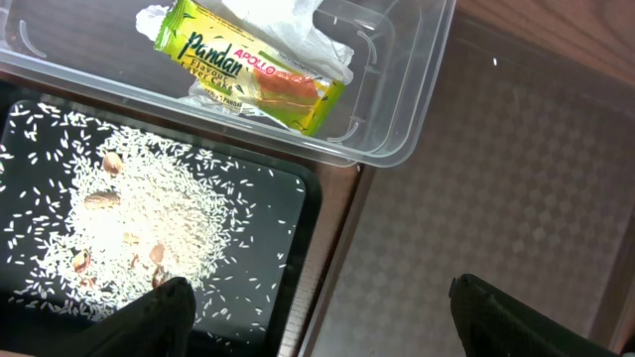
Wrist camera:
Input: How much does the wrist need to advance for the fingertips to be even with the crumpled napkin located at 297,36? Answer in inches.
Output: Roughly 8.1 in
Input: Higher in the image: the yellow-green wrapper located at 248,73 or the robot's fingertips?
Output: The yellow-green wrapper located at 248,73
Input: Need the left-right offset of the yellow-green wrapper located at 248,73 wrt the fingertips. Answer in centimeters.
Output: Left: 5.5 cm
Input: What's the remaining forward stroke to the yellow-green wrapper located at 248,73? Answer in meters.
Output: Roughly 0.188 m
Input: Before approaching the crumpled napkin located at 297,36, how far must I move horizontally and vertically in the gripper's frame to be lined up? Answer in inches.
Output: Left: 0.7 in, up: 2.4 in
